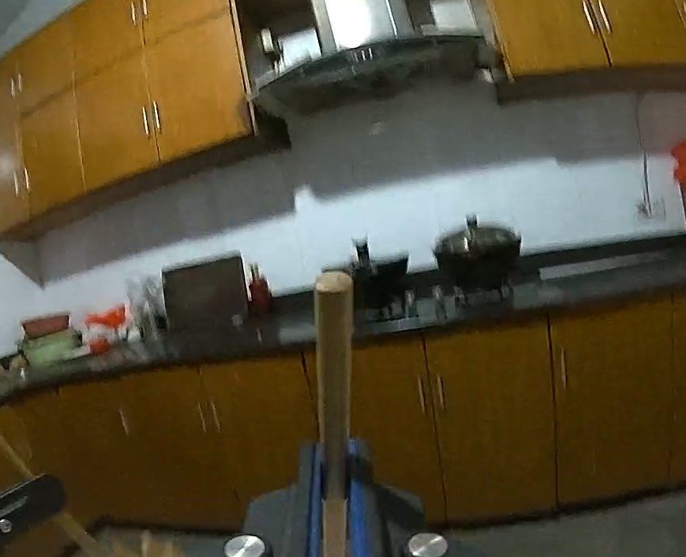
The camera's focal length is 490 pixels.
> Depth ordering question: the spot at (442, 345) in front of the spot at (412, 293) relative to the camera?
yes
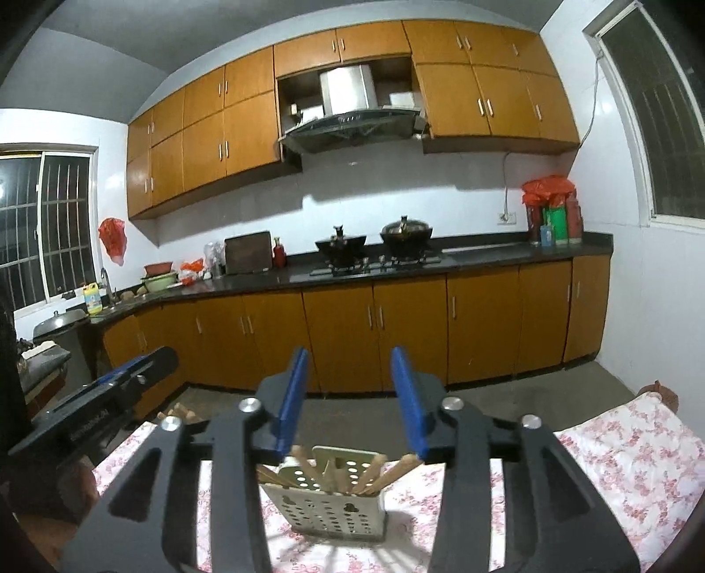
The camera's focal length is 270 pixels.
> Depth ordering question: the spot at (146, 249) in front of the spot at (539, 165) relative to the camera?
no
